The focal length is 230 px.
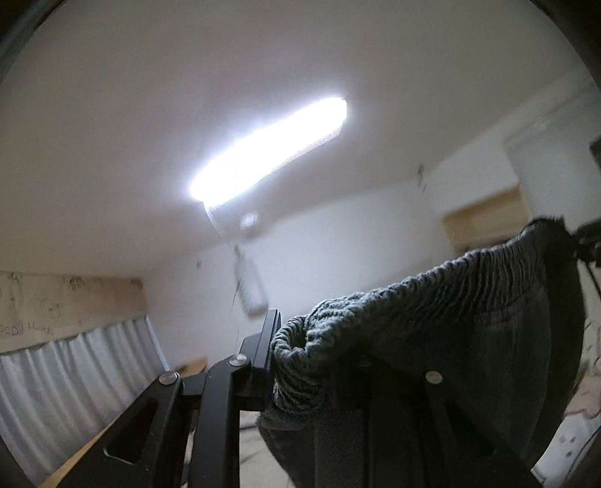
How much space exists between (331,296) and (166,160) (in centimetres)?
116.4

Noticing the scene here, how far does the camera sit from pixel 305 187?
3.357 ft

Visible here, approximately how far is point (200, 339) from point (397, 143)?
59.35 inches

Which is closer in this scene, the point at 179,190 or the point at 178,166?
the point at 178,166

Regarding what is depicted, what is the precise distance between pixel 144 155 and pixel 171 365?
1351mm

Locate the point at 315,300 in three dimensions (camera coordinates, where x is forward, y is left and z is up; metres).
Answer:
(1.369, -0.108, -0.258)

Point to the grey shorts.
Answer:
(432, 323)

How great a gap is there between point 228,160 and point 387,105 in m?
0.499

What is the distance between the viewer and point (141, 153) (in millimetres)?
376

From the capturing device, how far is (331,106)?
1.526 feet

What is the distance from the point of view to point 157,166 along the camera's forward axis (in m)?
0.448

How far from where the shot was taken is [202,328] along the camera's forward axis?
1.284 meters

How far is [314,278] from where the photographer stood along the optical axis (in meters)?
1.384

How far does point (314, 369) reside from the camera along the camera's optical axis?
0.264ft

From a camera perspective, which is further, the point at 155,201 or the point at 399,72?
the point at 155,201

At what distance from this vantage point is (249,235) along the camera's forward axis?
137.1 cm

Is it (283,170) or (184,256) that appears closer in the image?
(283,170)

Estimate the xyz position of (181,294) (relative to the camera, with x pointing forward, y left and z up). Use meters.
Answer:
(1.289, 0.716, -0.231)
